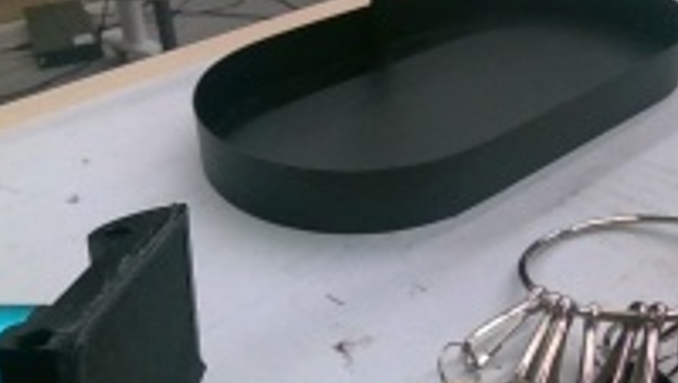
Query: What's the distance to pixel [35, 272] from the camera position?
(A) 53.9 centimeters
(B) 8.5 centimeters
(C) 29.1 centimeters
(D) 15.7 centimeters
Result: C
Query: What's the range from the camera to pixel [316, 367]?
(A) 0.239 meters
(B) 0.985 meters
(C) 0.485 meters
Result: A
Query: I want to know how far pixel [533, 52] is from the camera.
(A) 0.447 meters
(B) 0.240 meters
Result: A
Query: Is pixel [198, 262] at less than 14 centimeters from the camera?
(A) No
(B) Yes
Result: A
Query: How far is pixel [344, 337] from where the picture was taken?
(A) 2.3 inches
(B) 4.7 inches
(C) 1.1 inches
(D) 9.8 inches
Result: D
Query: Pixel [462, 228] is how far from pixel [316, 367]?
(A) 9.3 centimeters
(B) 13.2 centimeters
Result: A
